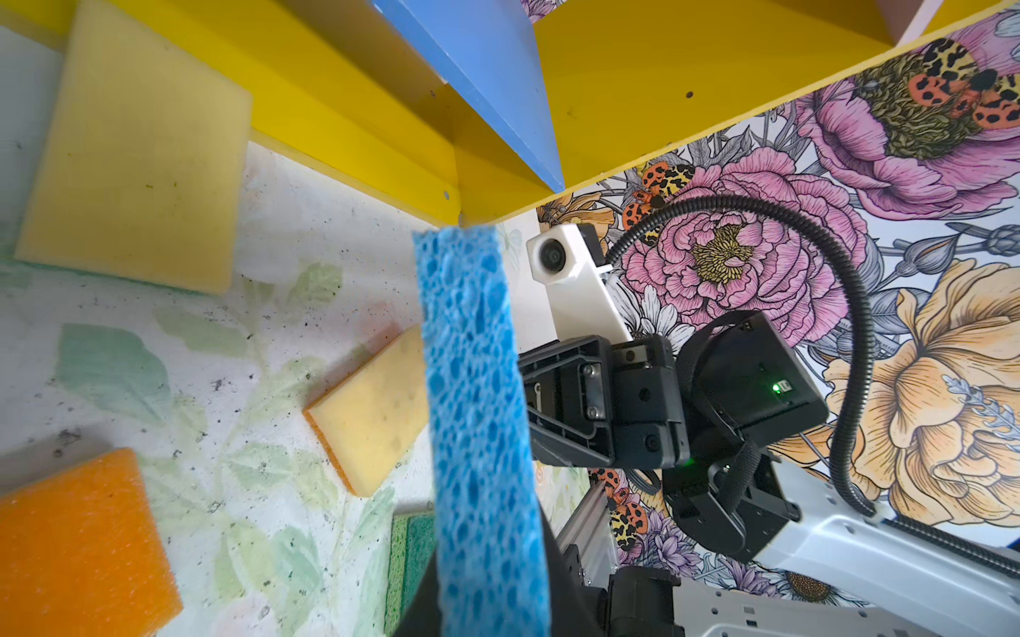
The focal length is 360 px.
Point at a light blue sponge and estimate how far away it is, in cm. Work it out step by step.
Position in the image: (490, 551)
Edge pixels: (432, 436), (528, 430)
Size in pixels = sqrt((528 - 432)^2 + (436 - 430)^2) = 96 px
Actual size ≈ 1.6 cm
Depth = focal length * actual size / size in pixels = 360 * 1.6 / 96 = 6.0 cm
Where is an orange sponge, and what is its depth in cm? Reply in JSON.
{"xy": [86, 578], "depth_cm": 13.2}
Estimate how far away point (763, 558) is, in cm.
25.5
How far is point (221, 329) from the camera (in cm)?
20.4
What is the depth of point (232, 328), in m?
0.209
